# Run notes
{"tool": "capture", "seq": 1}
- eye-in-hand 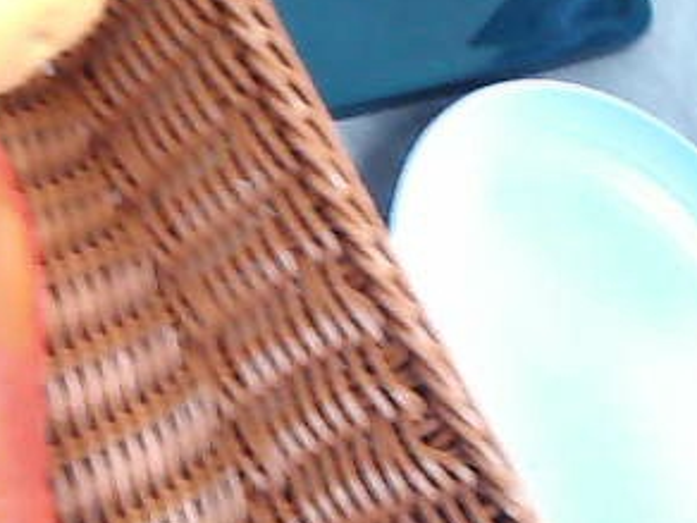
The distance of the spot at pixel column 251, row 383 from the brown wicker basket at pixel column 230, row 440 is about 16 millimetres.
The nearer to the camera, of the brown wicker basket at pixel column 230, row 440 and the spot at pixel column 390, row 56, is the brown wicker basket at pixel column 230, row 440.
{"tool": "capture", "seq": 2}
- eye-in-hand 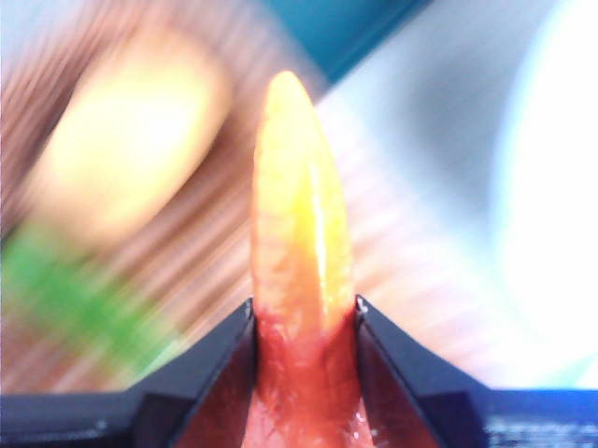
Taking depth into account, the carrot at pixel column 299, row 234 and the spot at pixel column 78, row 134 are 142 millimetres apart.
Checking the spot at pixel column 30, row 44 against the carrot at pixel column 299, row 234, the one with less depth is the carrot at pixel column 299, row 234.
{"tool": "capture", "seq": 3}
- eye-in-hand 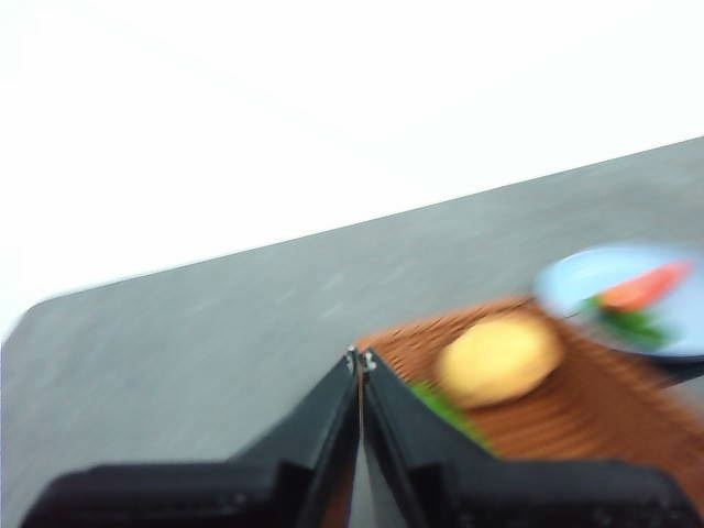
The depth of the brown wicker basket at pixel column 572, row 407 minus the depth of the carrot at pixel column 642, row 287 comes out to -121 millimetres.
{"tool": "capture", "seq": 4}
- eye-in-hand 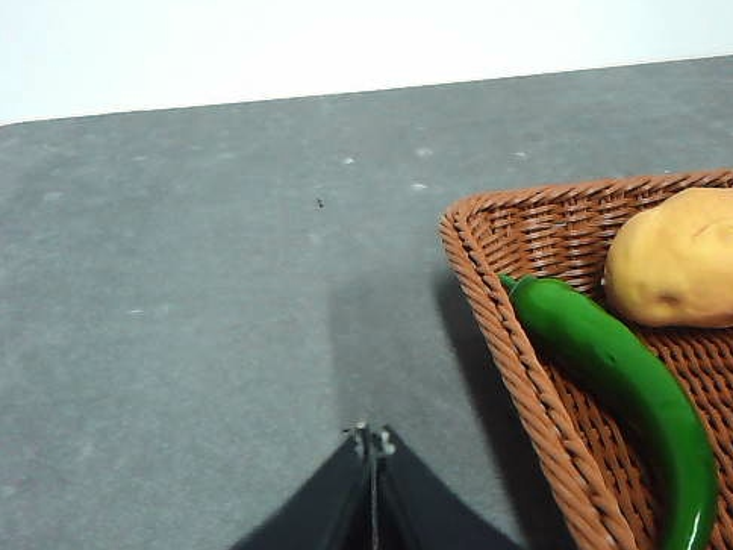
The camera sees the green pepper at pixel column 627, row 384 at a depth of 261 millimetres.
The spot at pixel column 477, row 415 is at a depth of 299 millimetres.
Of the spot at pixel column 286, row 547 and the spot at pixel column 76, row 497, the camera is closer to the spot at pixel column 286, row 547.
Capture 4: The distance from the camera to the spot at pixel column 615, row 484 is 249 millimetres.
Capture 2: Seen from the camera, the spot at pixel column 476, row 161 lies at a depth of 285 millimetres.
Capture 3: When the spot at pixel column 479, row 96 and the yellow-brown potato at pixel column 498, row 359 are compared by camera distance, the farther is the spot at pixel column 479, row 96.
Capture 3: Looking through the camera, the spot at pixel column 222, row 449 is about 424 millimetres away.
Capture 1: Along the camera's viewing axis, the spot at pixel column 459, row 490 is 254 millimetres out.
